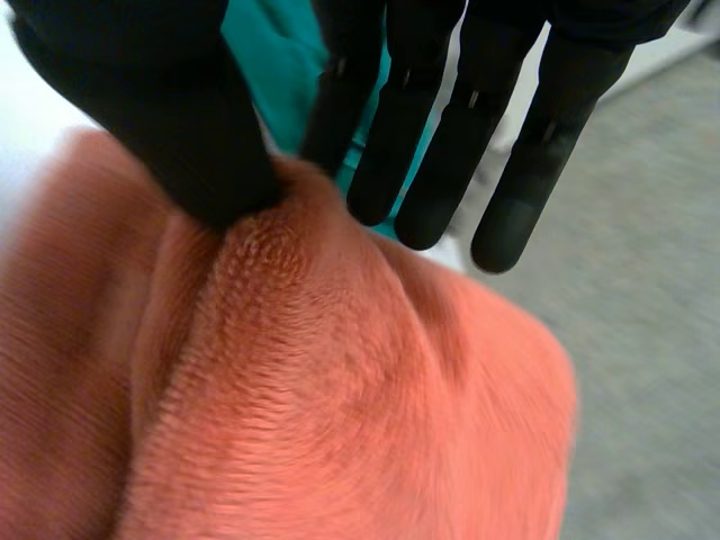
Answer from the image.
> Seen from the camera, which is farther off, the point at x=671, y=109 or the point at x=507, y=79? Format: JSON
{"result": "point at x=671, y=109"}
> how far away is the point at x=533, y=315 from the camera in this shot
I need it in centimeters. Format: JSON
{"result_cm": 68.2}
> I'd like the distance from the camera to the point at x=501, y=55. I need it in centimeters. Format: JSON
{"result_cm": 11.7}
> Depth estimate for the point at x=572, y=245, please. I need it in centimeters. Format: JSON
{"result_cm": 69.8}
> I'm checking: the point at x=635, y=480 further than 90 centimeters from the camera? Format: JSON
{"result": false}
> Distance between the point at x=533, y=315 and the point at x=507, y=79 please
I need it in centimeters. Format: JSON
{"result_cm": 61.8}
